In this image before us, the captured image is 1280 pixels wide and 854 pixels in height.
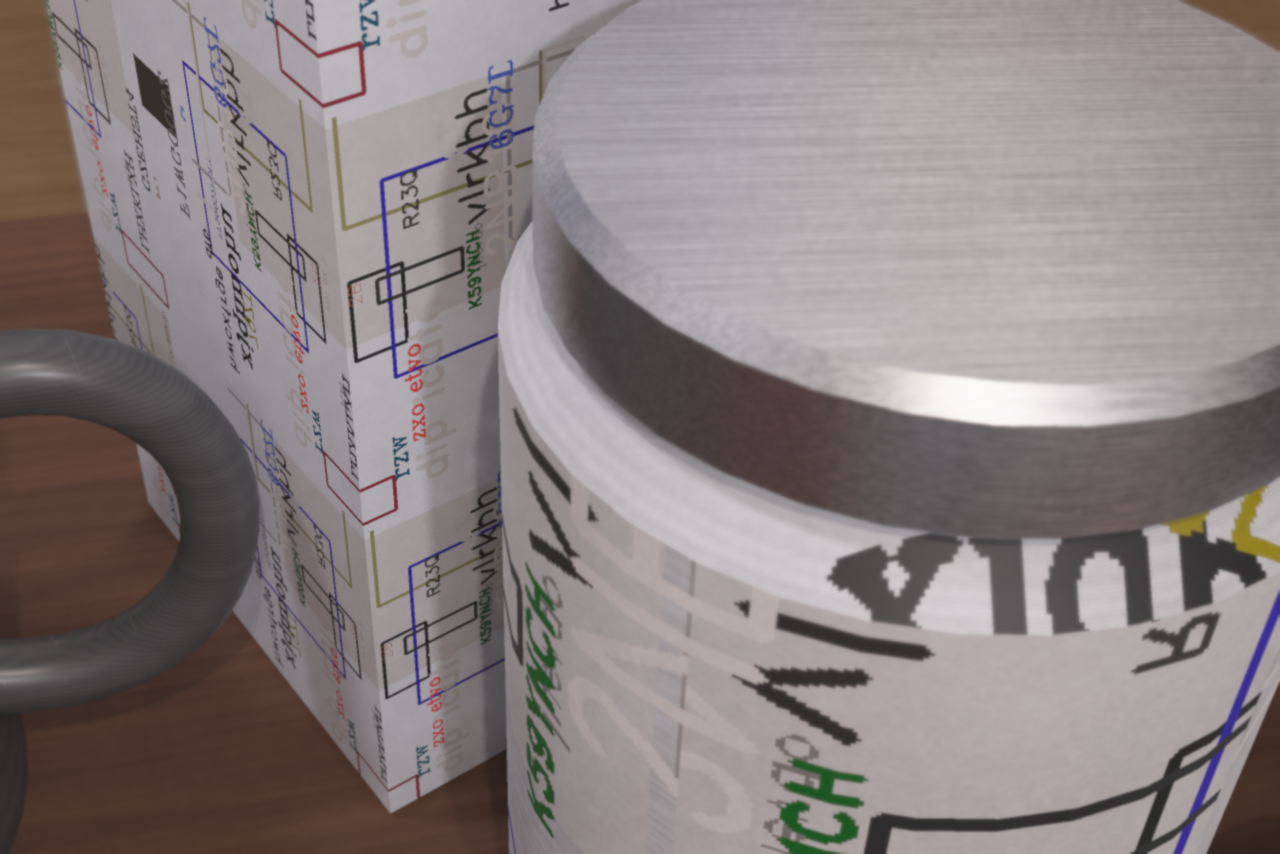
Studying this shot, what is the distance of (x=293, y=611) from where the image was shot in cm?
23.7

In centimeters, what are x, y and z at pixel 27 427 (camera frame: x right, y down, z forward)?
(-10.5, 0.0, 29.5)

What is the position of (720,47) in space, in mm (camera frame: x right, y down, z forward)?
(7, -34, 154)

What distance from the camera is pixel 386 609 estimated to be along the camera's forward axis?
211 mm

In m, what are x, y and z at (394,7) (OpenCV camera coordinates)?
(-0.023, -0.040, 0.162)

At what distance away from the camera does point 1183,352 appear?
0.402 feet

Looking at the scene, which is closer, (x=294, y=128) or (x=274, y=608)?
(x=294, y=128)

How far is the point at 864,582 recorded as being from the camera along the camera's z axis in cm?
12.9

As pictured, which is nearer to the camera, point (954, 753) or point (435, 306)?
point (954, 753)

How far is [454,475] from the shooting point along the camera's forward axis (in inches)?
8.07

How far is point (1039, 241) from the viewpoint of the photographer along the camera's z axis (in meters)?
0.133

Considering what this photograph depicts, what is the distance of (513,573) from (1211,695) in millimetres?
64

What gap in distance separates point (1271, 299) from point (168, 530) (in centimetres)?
19.5

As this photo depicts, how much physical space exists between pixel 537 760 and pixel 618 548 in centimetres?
4.2

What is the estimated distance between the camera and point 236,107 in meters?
0.182

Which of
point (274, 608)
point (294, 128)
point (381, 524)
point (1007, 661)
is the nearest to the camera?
point (1007, 661)

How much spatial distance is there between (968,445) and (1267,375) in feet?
0.074

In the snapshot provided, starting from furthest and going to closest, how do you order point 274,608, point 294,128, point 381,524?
point 274,608 > point 381,524 > point 294,128

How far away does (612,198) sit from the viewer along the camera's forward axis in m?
0.135

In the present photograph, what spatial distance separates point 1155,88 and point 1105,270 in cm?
3.0

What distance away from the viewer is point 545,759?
6.71 inches

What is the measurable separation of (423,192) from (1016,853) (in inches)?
3.44
